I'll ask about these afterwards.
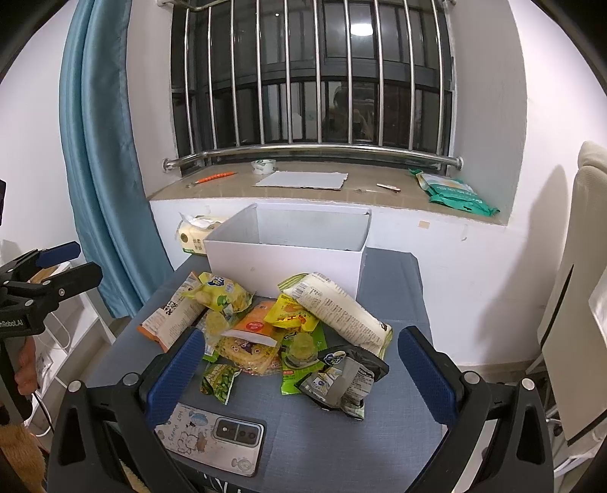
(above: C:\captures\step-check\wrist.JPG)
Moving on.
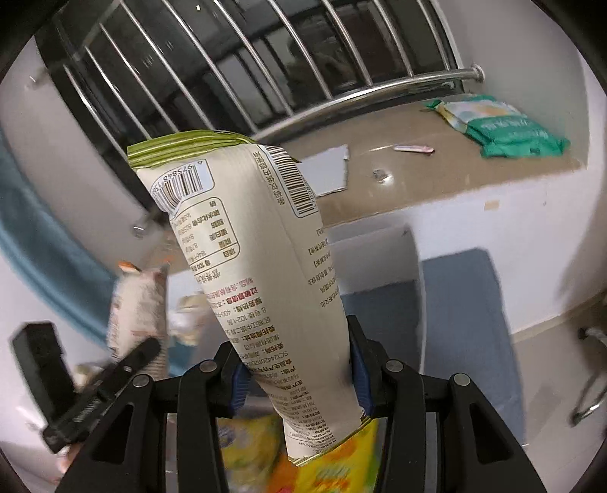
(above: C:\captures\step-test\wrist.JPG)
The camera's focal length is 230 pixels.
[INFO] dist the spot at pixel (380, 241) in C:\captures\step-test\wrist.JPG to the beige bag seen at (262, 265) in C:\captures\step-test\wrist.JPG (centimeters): 24.4
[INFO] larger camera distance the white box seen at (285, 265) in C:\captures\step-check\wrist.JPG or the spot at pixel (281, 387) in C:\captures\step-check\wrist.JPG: white box seen at (285, 265) in C:\captures\step-check\wrist.JPG
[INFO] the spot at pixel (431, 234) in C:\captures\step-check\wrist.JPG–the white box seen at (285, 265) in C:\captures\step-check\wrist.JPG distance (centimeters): 39.9
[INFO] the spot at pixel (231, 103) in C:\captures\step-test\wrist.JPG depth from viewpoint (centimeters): 60.0
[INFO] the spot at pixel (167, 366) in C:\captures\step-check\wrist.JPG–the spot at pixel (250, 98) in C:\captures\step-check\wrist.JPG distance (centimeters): 109.5
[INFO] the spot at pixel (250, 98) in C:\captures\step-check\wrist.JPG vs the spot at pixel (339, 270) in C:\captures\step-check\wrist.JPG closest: spot at pixel (339, 270) in C:\captures\step-check\wrist.JPG
